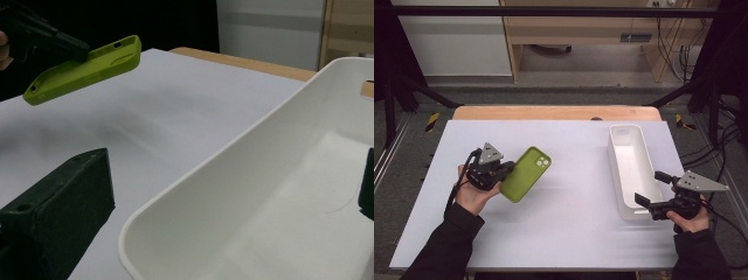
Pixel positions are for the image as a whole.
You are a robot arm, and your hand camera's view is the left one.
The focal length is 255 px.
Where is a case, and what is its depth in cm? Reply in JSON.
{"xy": [84, 69], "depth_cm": 32.1}
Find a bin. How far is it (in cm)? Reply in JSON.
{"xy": [328, 163], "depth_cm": 26.9}
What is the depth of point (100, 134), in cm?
37.9
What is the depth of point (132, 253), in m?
0.123
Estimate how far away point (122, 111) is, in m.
0.433
